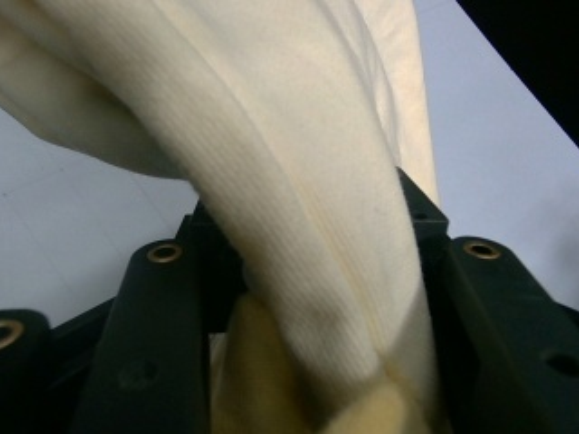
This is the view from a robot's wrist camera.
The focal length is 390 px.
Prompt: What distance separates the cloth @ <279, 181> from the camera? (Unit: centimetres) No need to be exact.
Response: about 6 centimetres

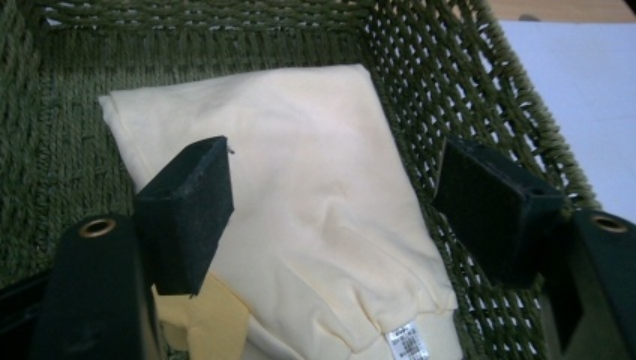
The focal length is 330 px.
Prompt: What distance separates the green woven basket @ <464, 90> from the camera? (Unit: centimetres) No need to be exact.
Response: about 20 centimetres

